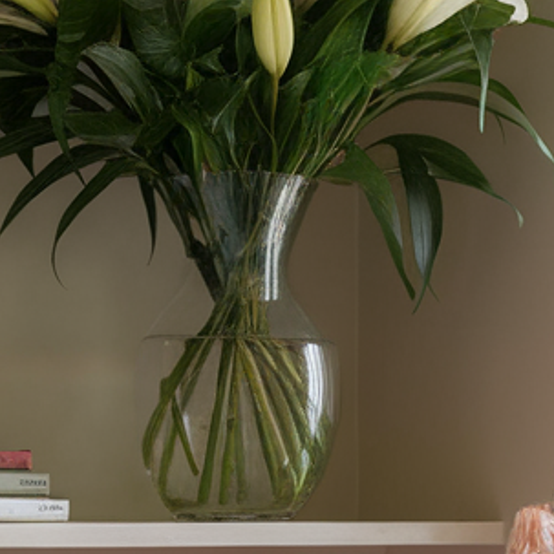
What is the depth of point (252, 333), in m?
2.281
